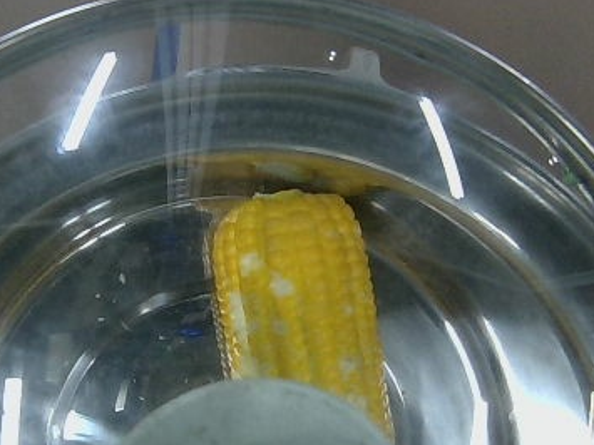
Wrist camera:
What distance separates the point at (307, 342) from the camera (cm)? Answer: 23 centimeters from the camera.
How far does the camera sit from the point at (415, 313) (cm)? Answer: The point at (415, 313) sits about 28 centimeters away.
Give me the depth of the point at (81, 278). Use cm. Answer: Its depth is about 23 centimeters.
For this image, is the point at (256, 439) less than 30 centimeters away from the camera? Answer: yes
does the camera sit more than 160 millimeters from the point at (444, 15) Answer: yes
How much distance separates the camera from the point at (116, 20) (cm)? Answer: Roughly 18 centimeters from the viewpoint.
